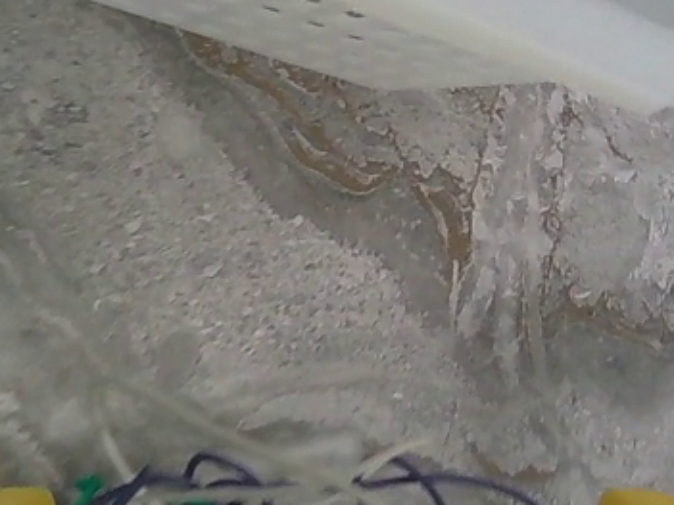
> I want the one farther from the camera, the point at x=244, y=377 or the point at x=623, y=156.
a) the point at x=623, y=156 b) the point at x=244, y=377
a
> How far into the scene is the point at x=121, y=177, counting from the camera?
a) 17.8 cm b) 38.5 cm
a
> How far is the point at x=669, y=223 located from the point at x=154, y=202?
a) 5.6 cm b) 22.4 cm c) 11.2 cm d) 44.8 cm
b
